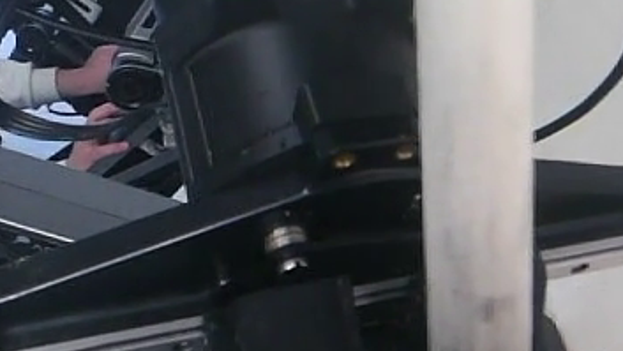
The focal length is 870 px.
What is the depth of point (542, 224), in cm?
18.3
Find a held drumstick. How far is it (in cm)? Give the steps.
Position in the image: (477, 150)
Edge pixels: (422, 220), (533, 220)
Size in the image = 533 - 422 = 111 px
True size ~ 1.3 cm
Depth = focal length * true size / size in the image = 870 * 1.3 / 111 = 10.2 cm
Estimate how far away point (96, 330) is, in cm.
15.3
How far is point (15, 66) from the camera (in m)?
1.532
